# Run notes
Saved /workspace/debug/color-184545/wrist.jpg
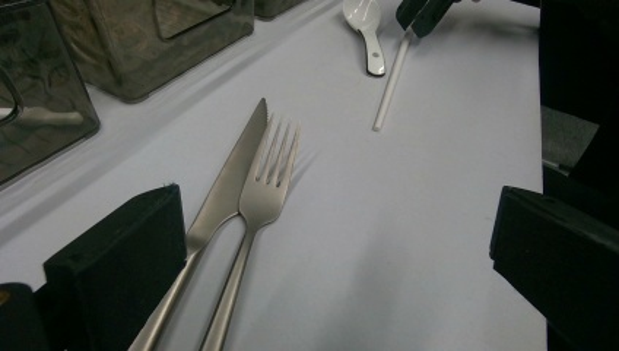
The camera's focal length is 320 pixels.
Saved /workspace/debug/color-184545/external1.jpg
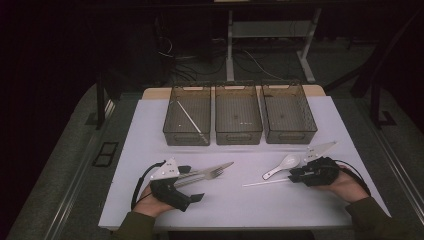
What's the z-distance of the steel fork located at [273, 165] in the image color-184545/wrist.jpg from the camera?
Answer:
~195 millimetres
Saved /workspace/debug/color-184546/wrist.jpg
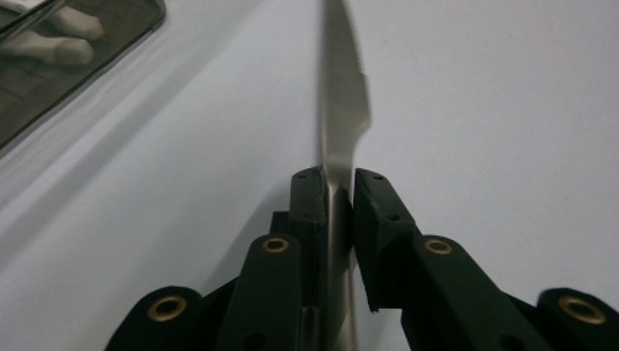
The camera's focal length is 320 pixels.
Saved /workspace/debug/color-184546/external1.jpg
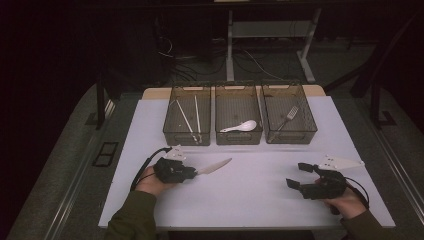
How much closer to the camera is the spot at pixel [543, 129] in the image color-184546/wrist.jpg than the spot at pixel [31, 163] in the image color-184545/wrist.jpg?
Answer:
30 millimetres
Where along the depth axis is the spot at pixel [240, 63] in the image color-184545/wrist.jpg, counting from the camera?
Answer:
~266 millimetres
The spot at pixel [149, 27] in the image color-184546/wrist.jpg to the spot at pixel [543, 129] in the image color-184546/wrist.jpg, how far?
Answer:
~180 millimetres
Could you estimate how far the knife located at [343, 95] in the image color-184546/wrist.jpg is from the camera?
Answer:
~124 millimetres
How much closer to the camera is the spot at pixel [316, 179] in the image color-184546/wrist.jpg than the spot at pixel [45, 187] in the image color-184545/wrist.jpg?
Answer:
70 millimetres
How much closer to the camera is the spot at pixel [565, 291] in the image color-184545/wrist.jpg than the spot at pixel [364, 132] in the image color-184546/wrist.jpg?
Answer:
55 millimetres
